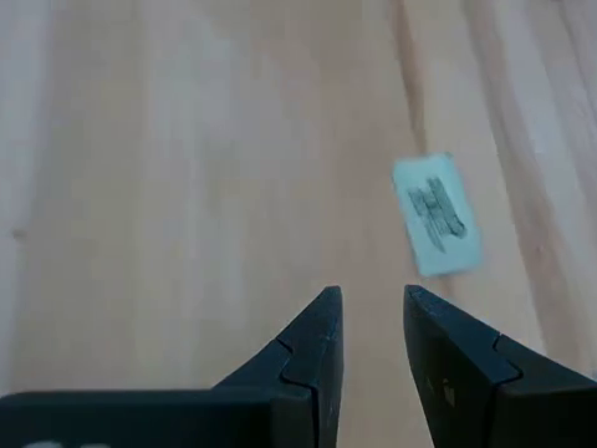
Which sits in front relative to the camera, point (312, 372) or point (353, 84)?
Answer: point (312, 372)
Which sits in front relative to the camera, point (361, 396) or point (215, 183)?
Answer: point (361, 396)
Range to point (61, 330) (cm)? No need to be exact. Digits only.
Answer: 17
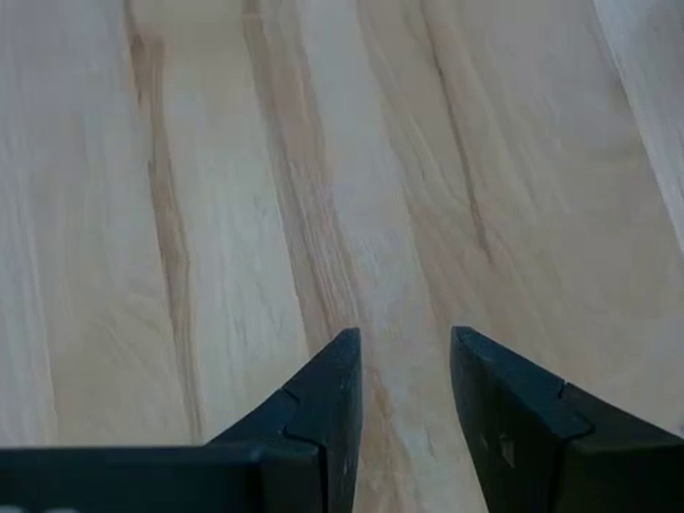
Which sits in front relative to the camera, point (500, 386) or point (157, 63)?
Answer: point (500, 386)
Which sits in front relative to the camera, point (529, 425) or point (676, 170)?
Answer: point (529, 425)
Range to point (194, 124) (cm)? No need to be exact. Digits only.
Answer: 19
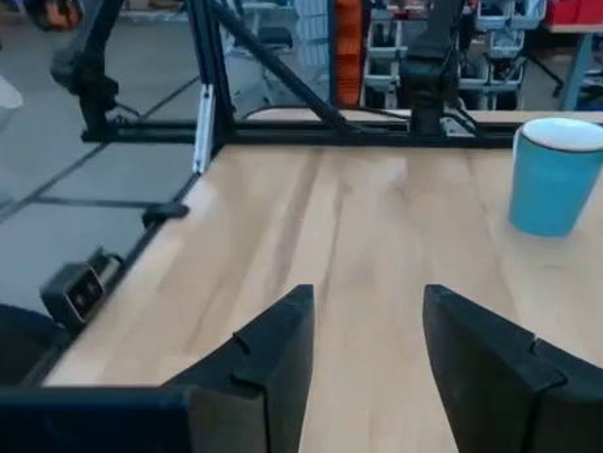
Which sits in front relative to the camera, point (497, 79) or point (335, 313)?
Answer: point (335, 313)
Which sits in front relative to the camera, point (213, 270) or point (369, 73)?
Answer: point (213, 270)
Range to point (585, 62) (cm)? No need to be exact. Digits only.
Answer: 214
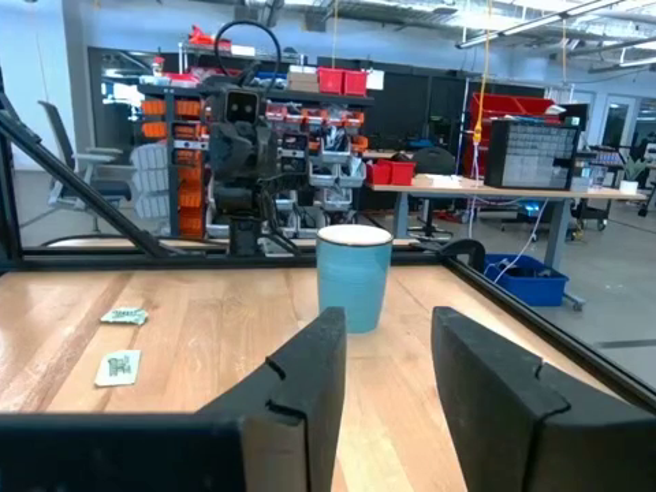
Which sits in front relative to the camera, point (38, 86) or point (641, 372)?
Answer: point (641, 372)
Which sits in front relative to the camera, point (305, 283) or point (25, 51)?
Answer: point (305, 283)
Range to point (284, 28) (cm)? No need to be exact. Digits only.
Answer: 473
